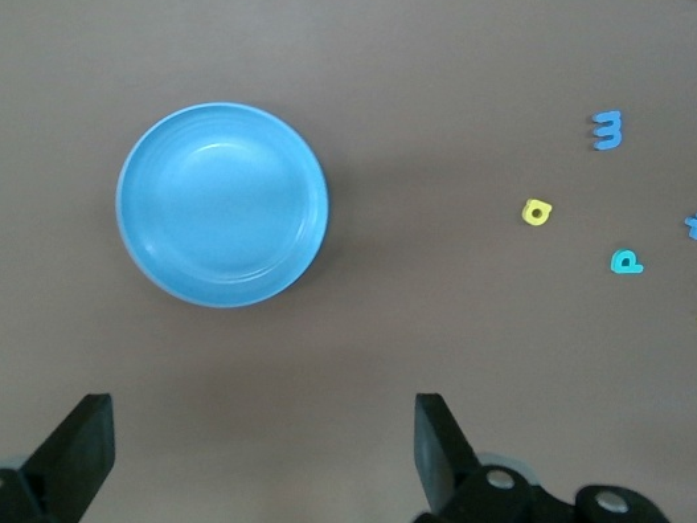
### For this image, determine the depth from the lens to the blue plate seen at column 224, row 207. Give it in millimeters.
500 mm

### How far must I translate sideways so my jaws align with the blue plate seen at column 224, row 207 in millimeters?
62 mm to the left

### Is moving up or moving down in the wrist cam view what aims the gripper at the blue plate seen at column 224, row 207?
up

